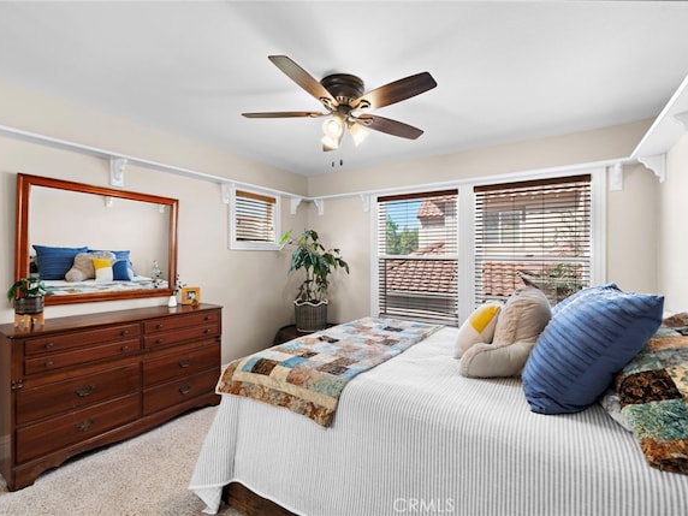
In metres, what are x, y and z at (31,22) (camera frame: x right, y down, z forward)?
(-1.52, -1.15, 1.69)

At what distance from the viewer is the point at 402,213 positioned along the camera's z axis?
152 inches

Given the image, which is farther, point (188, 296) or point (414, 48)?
point (188, 296)

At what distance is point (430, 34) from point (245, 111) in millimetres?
1519

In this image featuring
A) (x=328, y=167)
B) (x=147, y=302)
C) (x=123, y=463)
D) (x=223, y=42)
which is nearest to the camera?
(x=223, y=42)

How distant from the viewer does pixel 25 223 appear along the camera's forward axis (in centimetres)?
229

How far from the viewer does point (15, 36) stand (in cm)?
180

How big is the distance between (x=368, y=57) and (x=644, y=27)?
1330mm

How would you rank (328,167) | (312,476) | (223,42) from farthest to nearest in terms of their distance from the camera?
(328,167), (223,42), (312,476)

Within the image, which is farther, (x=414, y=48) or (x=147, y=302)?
(x=147, y=302)

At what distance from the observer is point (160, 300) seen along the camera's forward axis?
303cm

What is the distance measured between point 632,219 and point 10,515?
4.44 meters

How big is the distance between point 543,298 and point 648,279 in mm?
1740

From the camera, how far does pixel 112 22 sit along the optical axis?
5.47 feet

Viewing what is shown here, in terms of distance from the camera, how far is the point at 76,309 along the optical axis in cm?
254

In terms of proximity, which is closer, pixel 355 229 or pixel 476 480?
pixel 476 480

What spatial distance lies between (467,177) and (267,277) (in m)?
2.49

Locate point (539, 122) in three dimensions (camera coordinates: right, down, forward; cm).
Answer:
(160, -111, 272)

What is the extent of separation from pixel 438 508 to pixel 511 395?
51 cm

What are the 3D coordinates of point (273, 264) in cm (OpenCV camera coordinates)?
(-85, 7, 414)

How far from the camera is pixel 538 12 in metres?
1.52

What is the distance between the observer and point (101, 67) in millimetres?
2065

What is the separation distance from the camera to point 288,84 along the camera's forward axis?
85.6 inches
